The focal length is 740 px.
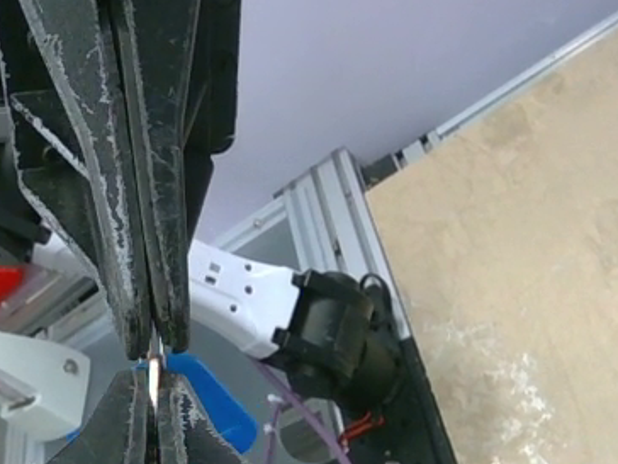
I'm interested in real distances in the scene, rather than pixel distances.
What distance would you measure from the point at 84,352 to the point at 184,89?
889 millimetres

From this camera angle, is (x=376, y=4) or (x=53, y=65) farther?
(x=376, y=4)

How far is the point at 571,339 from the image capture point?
60.3cm

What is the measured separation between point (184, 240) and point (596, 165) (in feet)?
1.963

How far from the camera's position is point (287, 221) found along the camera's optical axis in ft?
2.859

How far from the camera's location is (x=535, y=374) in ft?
1.975

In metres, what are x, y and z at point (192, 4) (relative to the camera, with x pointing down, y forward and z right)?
(-0.045, 0.149, -0.024)

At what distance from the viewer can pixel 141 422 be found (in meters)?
0.107

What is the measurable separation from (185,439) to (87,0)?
8.9cm

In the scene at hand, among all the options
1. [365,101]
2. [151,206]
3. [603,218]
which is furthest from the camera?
[365,101]

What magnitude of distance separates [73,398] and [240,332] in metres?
0.435

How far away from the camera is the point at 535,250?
2.183 feet

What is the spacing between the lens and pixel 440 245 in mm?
724

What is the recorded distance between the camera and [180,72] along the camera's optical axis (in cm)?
14.6

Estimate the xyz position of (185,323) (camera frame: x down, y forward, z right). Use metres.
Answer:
(0.017, 0.137, -0.023)

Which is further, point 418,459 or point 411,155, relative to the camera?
point 411,155

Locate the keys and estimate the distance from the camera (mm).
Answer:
[153,367], 134 mm

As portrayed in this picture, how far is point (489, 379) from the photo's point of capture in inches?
24.44
